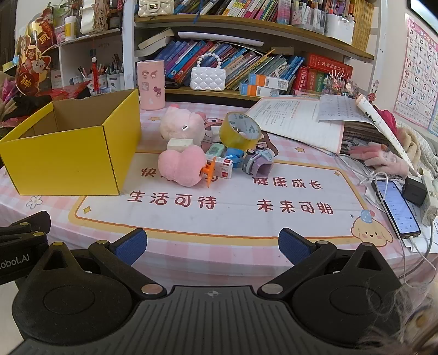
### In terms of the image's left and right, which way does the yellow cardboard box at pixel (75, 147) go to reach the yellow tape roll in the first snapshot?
right

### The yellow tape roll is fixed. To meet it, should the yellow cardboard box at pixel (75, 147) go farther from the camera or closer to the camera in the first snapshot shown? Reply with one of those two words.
farther

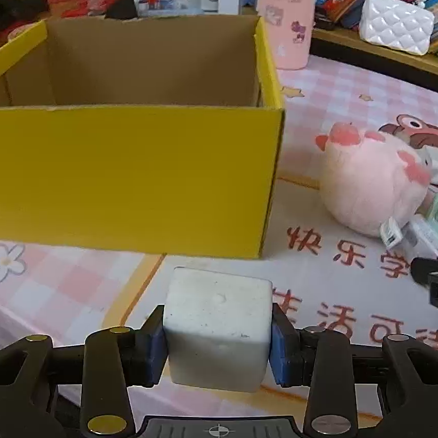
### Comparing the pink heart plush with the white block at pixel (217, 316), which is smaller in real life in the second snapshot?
the white block

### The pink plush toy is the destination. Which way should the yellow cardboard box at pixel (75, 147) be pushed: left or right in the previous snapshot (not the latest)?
right

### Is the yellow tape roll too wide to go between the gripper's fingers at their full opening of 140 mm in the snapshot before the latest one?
no

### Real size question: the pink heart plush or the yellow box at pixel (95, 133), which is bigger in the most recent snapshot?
the yellow box

